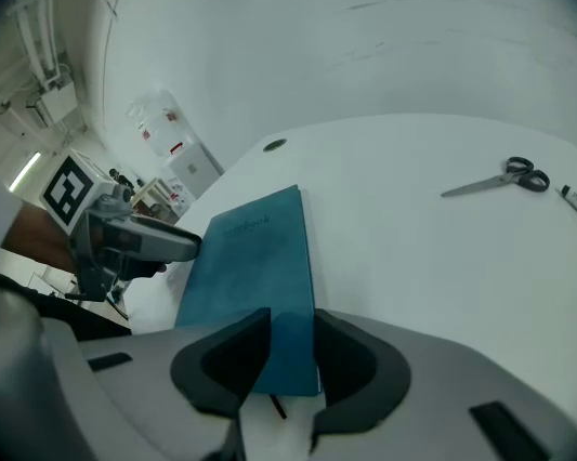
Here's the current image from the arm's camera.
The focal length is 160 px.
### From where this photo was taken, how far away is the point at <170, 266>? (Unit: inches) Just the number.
9.2

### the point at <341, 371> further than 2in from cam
Yes.

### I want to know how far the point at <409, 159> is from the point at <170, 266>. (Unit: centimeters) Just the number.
39.7

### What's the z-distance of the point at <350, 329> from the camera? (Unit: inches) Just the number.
2.8

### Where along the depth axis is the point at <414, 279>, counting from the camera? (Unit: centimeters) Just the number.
10.3

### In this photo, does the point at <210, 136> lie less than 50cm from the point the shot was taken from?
No.

